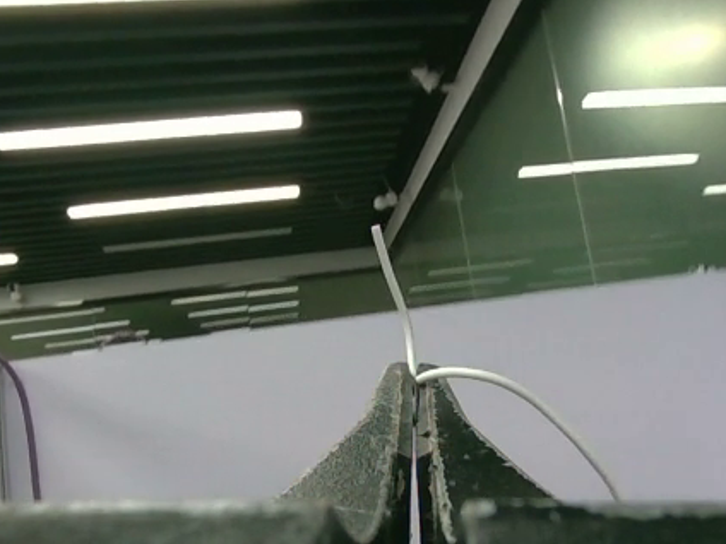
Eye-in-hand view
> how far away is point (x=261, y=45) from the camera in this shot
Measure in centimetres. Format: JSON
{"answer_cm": 219.5}
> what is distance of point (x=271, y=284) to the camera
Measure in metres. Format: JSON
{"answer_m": 4.487}
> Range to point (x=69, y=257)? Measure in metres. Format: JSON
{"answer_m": 4.094}
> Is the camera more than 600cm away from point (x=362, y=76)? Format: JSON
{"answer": false}
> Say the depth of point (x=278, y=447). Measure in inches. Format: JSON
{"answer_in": 32.2}
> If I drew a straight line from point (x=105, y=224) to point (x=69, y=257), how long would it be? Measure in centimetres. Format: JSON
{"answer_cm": 58.8}
